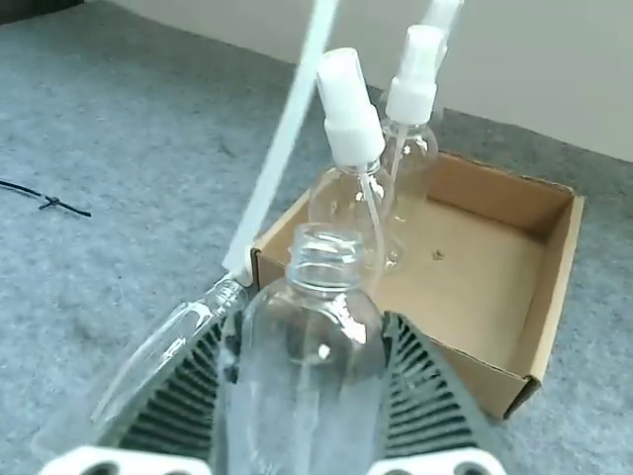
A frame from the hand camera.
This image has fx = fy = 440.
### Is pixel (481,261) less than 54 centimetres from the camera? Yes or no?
yes

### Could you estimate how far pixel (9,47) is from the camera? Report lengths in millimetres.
521

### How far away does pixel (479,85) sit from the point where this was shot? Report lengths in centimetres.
43.2

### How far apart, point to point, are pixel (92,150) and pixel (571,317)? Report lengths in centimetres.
37.6

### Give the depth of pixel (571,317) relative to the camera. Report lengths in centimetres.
26.8

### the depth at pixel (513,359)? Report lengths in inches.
9.4

